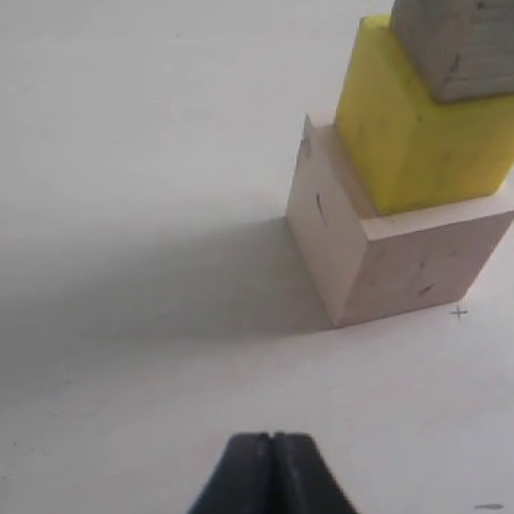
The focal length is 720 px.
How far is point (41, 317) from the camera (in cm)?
35.8
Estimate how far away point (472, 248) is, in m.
0.35
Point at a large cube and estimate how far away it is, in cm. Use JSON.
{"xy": [482, 37], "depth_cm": 25.0}
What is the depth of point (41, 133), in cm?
42.6
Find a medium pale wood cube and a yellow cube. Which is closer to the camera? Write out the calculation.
Medium pale wood cube: pixel (378, 266), depth ~ 33.4 cm
Yellow cube: pixel (421, 152), depth ~ 29.1 cm
Compare the depths: 29.1 < 33.4
Answer: yellow cube
